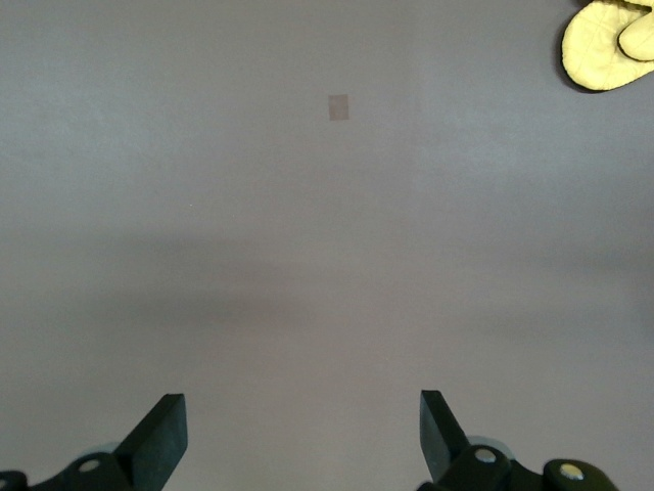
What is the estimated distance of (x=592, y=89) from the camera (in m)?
0.465

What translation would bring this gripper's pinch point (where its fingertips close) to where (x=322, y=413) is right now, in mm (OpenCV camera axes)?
(-1, 166, 388)

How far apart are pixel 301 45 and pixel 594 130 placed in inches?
14.64

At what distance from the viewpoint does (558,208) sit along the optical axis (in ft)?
1.638

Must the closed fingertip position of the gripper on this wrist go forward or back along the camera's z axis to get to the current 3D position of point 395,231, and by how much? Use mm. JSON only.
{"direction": "forward", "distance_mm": 342}

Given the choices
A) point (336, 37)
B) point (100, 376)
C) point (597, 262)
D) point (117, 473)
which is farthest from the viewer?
point (100, 376)

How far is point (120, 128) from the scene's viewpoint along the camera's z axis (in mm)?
490

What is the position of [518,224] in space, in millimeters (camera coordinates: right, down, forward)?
(241, -33, 503)

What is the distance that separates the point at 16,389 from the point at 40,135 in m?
0.352

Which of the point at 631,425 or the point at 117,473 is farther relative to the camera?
the point at 631,425

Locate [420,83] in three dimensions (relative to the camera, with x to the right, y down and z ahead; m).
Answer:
(0.109, -0.201, 0.477)

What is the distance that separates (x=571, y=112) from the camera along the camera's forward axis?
48.0cm

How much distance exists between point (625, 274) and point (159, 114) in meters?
0.630

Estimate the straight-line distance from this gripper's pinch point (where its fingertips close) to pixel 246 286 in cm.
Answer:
37.1

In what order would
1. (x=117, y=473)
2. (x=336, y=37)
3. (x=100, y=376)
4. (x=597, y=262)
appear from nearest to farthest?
(x=117, y=473) < (x=336, y=37) < (x=597, y=262) < (x=100, y=376)

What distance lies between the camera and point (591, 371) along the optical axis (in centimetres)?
53.6

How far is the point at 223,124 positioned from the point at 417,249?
289mm

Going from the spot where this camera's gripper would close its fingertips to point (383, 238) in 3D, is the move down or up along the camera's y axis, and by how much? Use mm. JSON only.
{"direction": "up", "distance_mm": 77}

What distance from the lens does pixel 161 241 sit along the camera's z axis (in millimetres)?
513

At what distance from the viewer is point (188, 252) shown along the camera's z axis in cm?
51.5

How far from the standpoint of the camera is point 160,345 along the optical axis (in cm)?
53.8

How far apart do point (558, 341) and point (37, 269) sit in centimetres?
70.4

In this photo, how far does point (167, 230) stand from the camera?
51.1 cm

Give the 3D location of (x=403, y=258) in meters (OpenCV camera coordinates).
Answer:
(0.094, 0.011, 0.512)

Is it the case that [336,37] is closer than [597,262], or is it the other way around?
[336,37]

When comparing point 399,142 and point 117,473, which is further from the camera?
point 399,142

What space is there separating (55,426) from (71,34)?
0.523 meters
